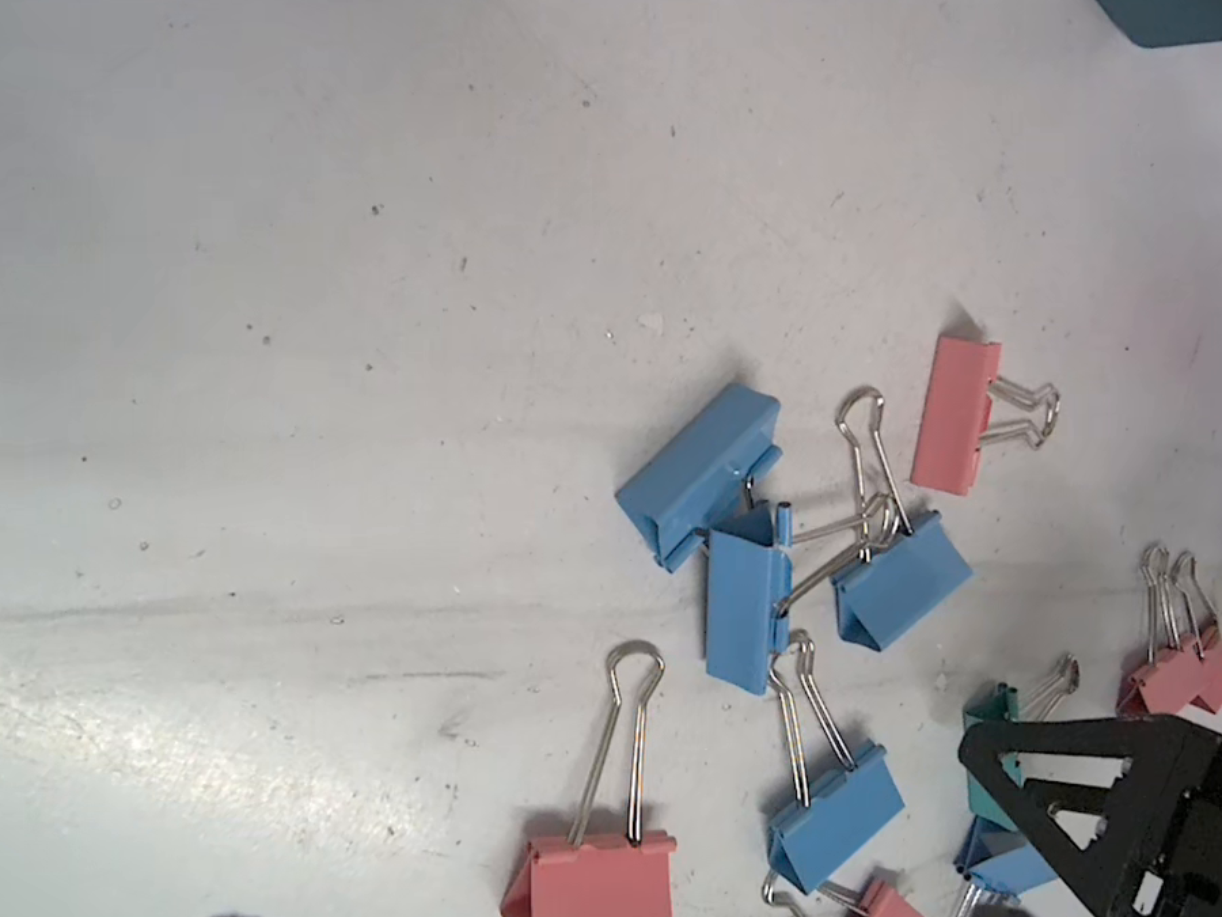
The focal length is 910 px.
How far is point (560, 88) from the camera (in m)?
0.23
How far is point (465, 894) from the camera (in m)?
0.26
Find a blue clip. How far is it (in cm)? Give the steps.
Location: (686, 491)
Opposite edges: (641, 536), (779, 403)
Size in pixels = sqrt((779 - 641)^2 + (536 - 403)^2) = 192 px
True size: about 5.4 cm
Depth = focal length * true size / size in pixels = 910 * 5.4 / 192 = 25.6 cm
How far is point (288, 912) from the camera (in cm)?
23.1
